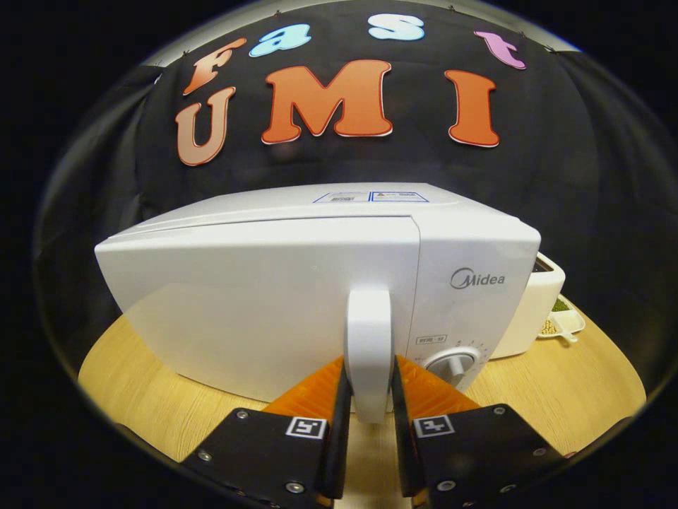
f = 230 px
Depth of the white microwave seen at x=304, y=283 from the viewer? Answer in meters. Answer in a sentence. From where the picture was taken, the white microwave seen at x=304, y=283 is about 0.115 m away.
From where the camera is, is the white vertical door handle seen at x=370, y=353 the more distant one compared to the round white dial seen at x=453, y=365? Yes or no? no
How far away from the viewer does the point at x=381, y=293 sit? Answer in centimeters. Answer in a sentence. The camera is separated from the point at x=381, y=293 by 11.1 cm.
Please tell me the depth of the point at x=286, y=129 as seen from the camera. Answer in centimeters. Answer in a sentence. The distance from the camera to the point at x=286, y=129 is 52.0 cm.
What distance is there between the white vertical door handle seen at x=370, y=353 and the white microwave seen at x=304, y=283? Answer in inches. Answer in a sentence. Taking depth into account, the white vertical door handle seen at x=370, y=353 and the white microwave seen at x=304, y=283 are 2.0 in apart.
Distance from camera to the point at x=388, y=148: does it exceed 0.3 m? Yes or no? yes
